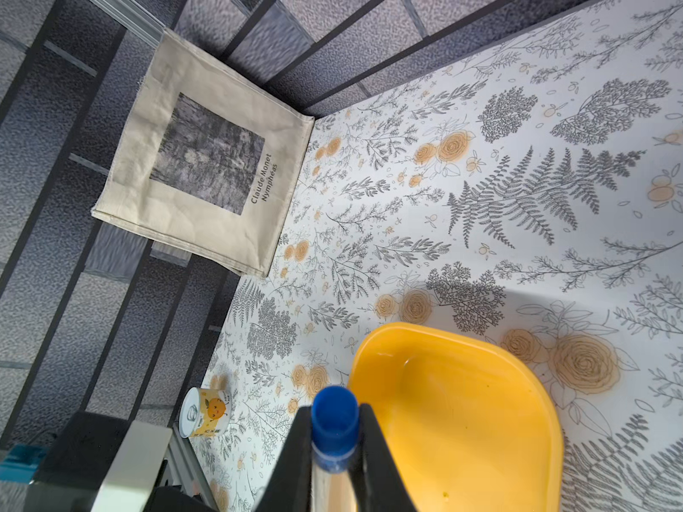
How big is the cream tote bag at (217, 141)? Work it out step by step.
Real size ≈ 34.9 cm
Endpoints: (177, 248), (243, 77)
Apparent size = √((243 − 177)² + (248 − 77)²) = 183 px
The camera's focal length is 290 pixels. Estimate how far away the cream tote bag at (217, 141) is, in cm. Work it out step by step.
Distance = focal length × real size / apparent size = 290 × 34.9 / 183 = 55.3 cm
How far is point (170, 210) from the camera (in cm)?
52.2
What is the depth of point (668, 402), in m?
0.18
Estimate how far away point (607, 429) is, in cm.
19.5
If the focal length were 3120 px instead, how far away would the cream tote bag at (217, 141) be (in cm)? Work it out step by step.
Distance = focal length × real size / apparent size = 3120 × 34.9 / 183 = 595.0 cm
